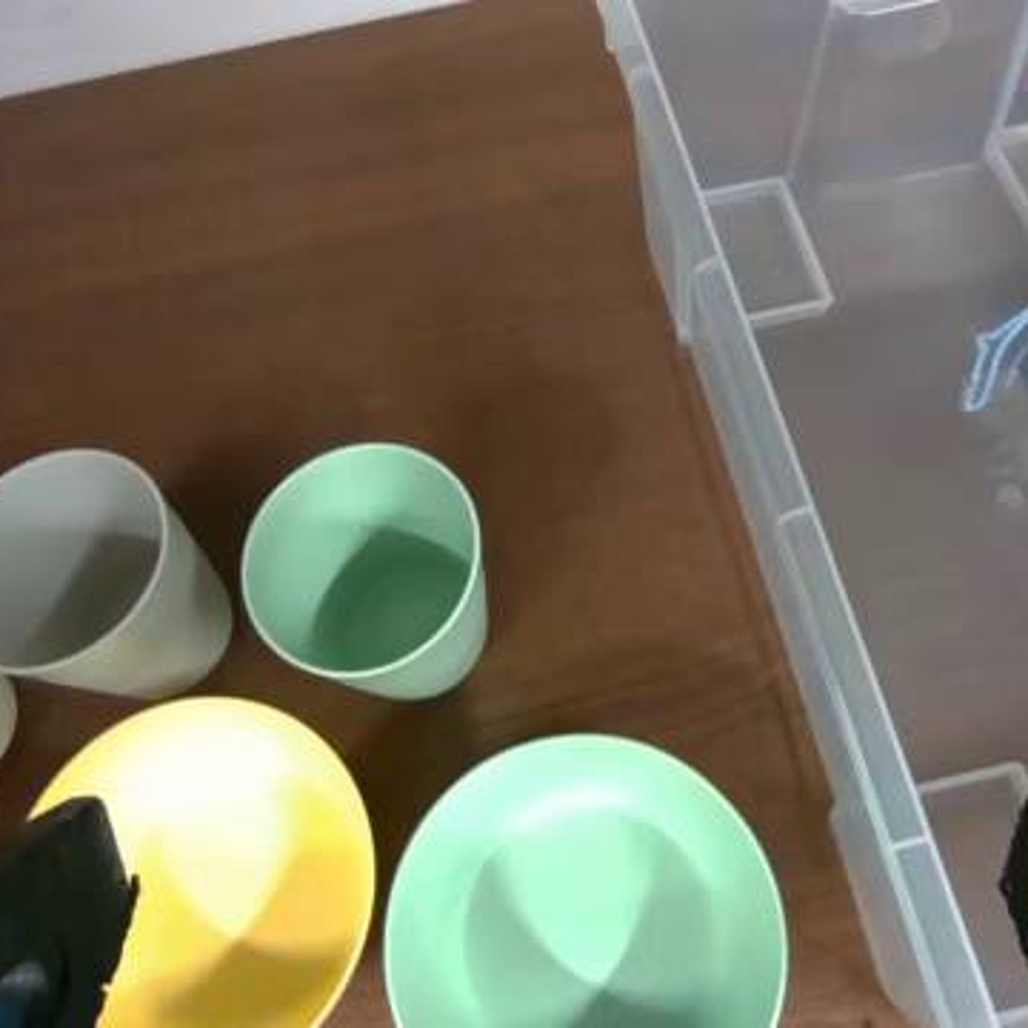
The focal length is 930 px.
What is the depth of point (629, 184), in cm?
45.6
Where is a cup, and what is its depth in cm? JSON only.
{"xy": [361, 546], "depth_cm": 35.2}
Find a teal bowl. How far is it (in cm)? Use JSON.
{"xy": [583, 895], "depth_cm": 32.3}
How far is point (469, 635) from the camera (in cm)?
31.2
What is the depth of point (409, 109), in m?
0.48
